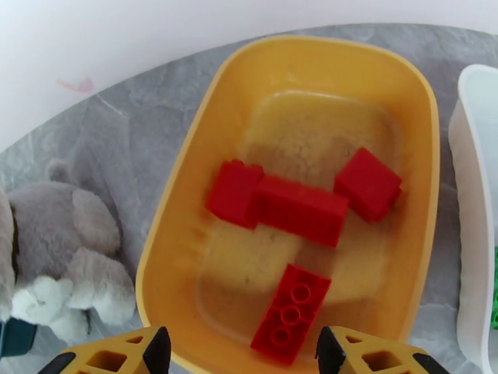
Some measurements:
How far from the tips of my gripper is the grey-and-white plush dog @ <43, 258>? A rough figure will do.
about 16 centimeters
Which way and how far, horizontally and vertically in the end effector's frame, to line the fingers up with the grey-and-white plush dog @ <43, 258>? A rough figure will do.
14 centimeters left, 2 centimeters down
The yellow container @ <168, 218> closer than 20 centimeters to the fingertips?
yes
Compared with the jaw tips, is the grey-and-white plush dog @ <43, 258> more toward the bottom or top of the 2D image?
top
